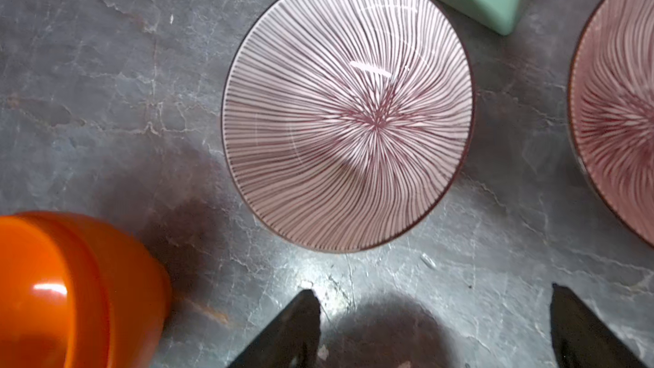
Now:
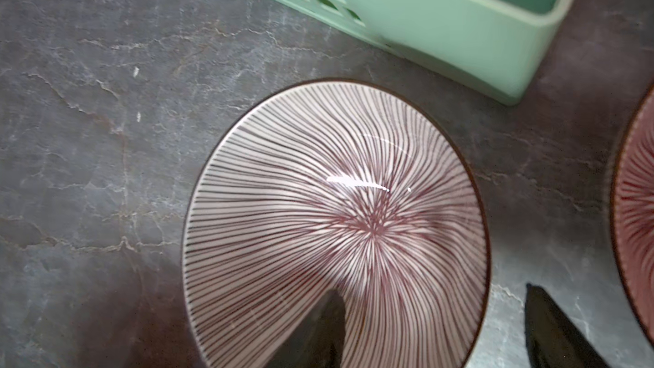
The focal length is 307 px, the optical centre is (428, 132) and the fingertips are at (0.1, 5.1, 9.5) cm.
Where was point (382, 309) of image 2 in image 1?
[379, 183]
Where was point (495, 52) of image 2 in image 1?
out of view
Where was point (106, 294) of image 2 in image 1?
[128, 171]
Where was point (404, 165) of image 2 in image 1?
[409, 65]
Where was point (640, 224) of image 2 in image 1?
[595, 125]
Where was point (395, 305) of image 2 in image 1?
[390, 181]
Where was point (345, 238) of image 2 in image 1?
[352, 128]
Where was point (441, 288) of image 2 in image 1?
[431, 165]
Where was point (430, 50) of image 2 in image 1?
out of view
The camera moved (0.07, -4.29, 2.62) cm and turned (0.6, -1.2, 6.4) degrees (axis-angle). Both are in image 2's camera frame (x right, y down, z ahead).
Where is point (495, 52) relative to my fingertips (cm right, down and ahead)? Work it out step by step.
In image 1: out of view, so can't triangulate
Estimated depth ≈ 9.3 cm
Right of the camera = (x - centre x) · depth / focal length = (495 - 428) · 9.3 / 307 = 2.0 cm
Down from the camera = (y - centre y) · depth / focal length = (52 - 132) · 9.3 / 307 = -2.4 cm
Offset = (right, down, depth) - fingertips = (2.0, -2.4, 9.3) - (0.1, 5.1, 9.5) = (1.9, -7.5, -0.2) cm
Between the fingers? no
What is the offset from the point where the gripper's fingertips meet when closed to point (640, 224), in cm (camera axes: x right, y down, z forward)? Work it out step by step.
In image 1: (595, 125)
Lens distortion: small
Without the rotation = (595, 125) rotated by (-0.6, 1.2, -6.4) degrees = (602, 109)
Parallax in y = 109 - 224 = -115 px
Pixels from centre = 109 - 132 = -23 px
Depth = (focal length · move down - pixels from centre · move ahead) / parallax = (307 · (-4.29) - (-23) · 2.62) / (-115) = (-1317.03 - (-60.26)) / (-115) = -1256.77 / (-115) = 10.9 cm
Right of the camera ≈ 7.5 cm
Down from the camera ≈ 3.1 cm
Offset = (right, down, depth) - fingertips = (7.5, 3.1, 10.9) - (0.1, 5.1, 9.5) = (7.4, -2.0, 1.4) cm
Between the fingers? no
